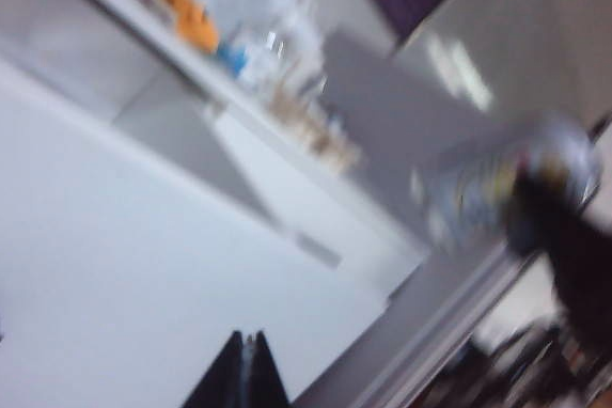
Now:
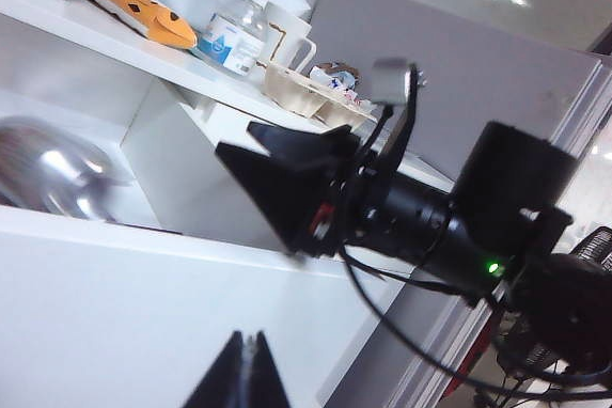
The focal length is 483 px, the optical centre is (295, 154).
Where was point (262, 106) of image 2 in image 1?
[270, 121]
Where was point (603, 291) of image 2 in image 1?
moved
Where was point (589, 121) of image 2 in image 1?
hidden
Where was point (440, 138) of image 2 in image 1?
[413, 200]
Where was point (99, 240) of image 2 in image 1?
[175, 183]
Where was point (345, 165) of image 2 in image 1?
moved
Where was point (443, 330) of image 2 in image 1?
[379, 392]
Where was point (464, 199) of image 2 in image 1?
moved
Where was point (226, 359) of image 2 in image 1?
on the gripper
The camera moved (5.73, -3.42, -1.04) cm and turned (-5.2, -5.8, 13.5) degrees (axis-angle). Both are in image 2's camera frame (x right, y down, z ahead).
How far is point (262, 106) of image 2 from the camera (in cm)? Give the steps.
In image 1: (270, 121)
Lens distortion: small
Corrected for the turn = (270, 121) rotated by (5.2, 5.8, -13.5) degrees = (306, 78)
Disparity in x = 306 - 262 = 44 px
Pixels from centre = 306 - 295 = 11 px
Depth = (focal length * move right - pixels from centre * move ahead) / disparity = (483 * 5.73 - 11 * (-1.04)) / 44 = (2767.59 - (-11.44)) / 44 = 2779.03 / 44 = 63.2 cm
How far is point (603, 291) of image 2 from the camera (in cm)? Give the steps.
In image 1: it moved, so can't triangulate
Estimated depth ~ 28.3 cm
